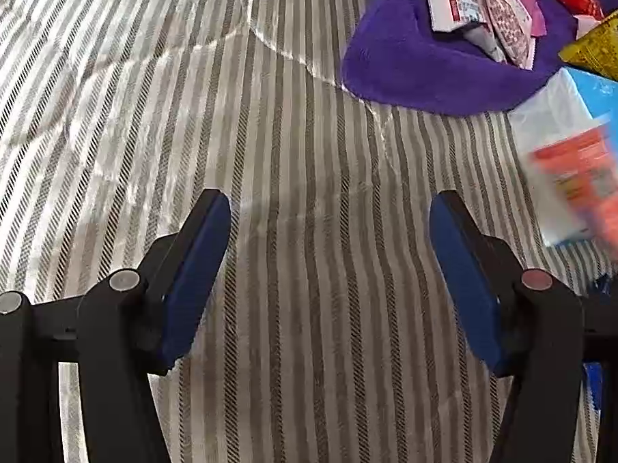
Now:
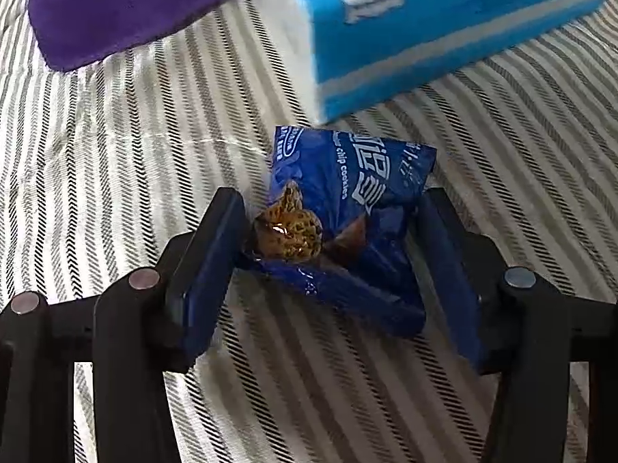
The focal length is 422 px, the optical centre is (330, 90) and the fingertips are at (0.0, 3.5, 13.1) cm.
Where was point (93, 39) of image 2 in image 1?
[406, 92]
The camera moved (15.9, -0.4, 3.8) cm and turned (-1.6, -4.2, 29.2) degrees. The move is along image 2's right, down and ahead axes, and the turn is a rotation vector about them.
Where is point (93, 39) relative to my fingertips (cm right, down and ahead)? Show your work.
Same point in image 1: (406, 92)
Lens distortion: too large to triangulate
Depth by eye ≈ 17.2 cm
Right of the camera ≈ -10.9 cm
Down from the camera ≈ -2.4 cm
Offset = (right, down, depth) − fingertips = (-10.9, -2.4, 17.2) − (0.0, 3.5, 13.1) = (-10.9, -5.9, 4.1) cm
Between the fingers? no
